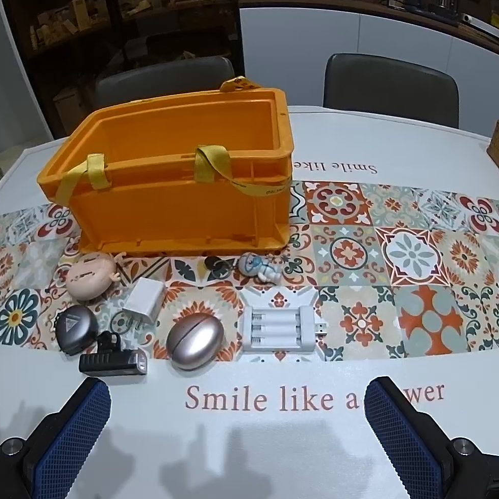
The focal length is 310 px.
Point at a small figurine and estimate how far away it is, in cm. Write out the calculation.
Location: (253, 264)
Edge pixels: (237, 263), (281, 273)
Apparent size = sqrt((281 - 237)^2 + (273 - 263)^2) = 45 px
Actual size ≈ 5.2 cm
Distance from the camera = focal length * actual size / apparent size = 310 * 5.2 / 45 = 35.8 cm
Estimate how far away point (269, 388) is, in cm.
29.9
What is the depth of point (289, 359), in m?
0.313
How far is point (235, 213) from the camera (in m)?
0.347
